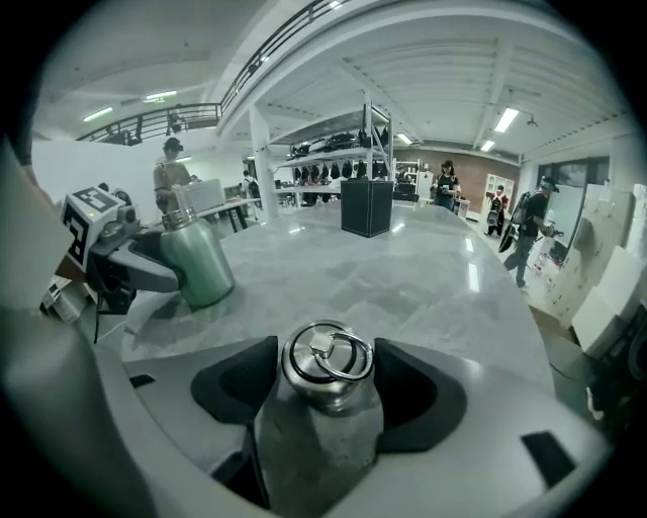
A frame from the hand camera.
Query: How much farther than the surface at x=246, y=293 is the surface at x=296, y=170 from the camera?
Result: The surface at x=296, y=170 sits 2577mm further back.
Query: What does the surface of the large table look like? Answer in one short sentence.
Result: It is a pale, glossy surface with a marble-like pattern.
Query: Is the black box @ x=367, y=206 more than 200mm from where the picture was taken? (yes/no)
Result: Yes.
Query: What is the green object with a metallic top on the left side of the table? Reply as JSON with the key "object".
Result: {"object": "bottle"}
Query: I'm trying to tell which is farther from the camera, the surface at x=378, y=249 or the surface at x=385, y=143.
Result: The surface at x=385, y=143 is the more distant one.
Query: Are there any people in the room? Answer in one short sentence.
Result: Yes, several people are in the background.
